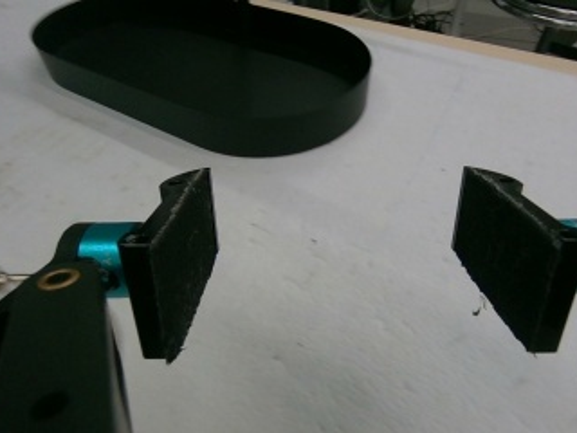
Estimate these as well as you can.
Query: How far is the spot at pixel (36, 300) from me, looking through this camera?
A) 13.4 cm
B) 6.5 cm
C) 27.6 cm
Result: B)
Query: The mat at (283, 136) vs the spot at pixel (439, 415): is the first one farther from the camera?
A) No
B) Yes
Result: B)
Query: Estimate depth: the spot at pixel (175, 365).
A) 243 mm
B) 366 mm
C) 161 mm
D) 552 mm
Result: C)
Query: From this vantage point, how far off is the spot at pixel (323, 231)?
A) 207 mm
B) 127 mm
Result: A)
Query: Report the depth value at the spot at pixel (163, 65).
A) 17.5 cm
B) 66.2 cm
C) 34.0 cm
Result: C)
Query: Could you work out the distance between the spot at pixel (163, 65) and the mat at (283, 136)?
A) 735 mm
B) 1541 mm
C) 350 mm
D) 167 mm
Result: D)
